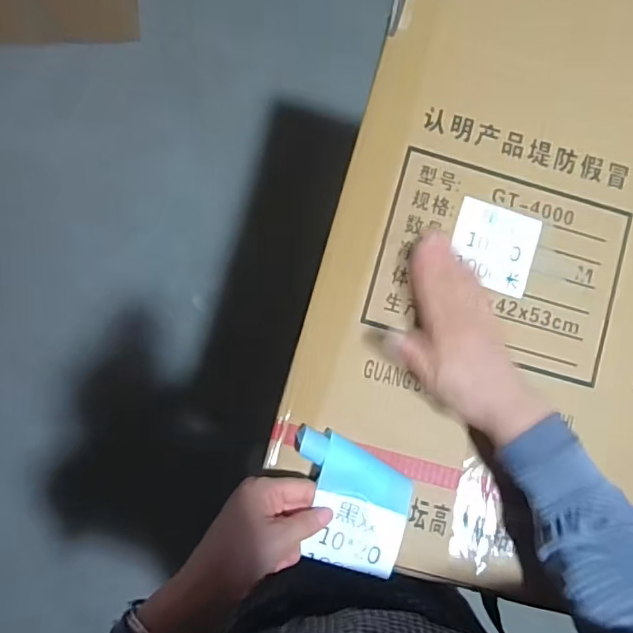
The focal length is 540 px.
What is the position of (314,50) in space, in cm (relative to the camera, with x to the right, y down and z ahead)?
(0.0, -76.8, 168.7)

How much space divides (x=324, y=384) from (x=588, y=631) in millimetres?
299

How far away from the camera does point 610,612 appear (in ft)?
1.201

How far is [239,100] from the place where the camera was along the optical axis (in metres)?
1.678

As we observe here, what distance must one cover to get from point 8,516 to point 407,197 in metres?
2.132

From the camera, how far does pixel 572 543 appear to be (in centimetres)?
38.7

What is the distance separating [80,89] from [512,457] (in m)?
1.694

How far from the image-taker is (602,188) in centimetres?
53.5

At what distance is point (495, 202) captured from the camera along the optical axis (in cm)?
53.0

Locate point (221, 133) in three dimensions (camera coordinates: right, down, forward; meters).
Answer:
(-0.273, -0.529, 1.686)

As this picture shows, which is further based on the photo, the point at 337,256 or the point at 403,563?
the point at 337,256

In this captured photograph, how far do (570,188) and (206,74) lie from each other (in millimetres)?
1373

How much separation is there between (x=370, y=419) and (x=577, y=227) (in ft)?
0.917

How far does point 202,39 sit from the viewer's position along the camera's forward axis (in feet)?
5.416

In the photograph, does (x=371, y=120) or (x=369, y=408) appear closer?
(x=369, y=408)

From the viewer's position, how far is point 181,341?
1.520 metres

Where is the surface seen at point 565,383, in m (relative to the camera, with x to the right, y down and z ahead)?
(0.236, 0.064, 0.495)

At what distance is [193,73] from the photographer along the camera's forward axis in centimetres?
165.3

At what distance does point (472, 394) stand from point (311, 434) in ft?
0.465

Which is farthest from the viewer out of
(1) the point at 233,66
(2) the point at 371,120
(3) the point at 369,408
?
(1) the point at 233,66

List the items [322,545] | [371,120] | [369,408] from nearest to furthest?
1. [322,545]
2. [369,408]
3. [371,120]

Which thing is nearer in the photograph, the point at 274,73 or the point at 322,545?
the point at 322,545

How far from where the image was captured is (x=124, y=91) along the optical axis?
5.470ft
